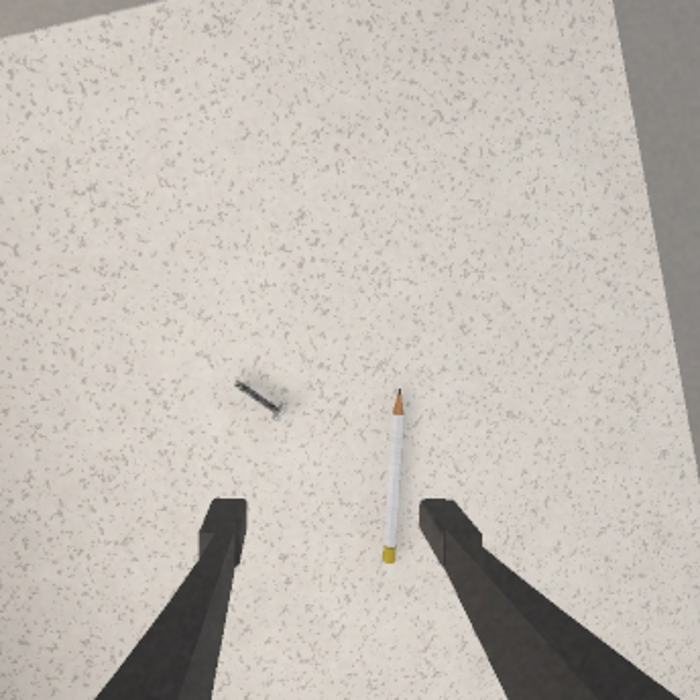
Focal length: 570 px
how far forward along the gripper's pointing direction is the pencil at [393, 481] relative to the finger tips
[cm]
Looks like 31.0 centimetres.
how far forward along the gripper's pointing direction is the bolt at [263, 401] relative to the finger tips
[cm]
Looks like 28.5 centimetres.
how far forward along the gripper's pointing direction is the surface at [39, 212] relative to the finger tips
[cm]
Looks like 25.5 centimetres.
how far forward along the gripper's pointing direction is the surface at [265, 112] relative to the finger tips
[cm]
Looks like 27.9 centimetres.
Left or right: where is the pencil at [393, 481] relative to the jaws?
I'd say right.
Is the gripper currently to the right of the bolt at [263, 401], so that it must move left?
Yes.
